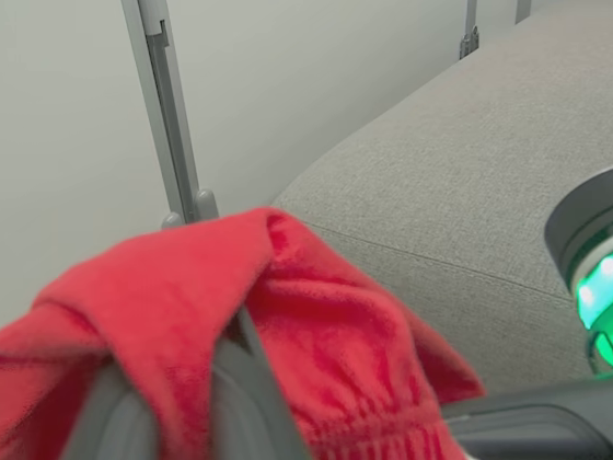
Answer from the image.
depth from camera for the point at column 159, row 413
Roughly 3 inches.
I want to know how far the point at column 480, row 113 is from the camera.
That's 25 inches.
Depth of the point at column 188, row 393 from the viewer?
Around 3 inches.
Which one's nearer, the point at column 424, row 436 or the point at column 551, row 410?
That's the point at column 424, row 436.
